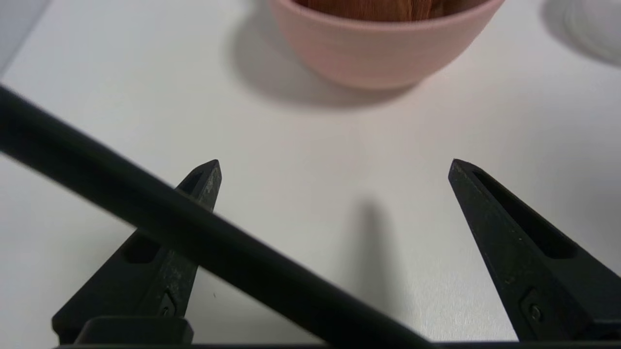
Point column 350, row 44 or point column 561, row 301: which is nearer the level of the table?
Point column 350, row 44.
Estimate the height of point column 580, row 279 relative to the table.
88 millimetres.
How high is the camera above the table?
163 millimetres.
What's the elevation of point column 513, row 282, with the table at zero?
71 millimetres.
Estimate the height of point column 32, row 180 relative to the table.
0 millimetres.
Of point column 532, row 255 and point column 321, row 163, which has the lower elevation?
Point column 321, row 163.
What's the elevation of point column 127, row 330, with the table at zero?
104 millimetres.
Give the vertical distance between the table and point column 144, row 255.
91 millimetres.
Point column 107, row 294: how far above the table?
98 millimetres.
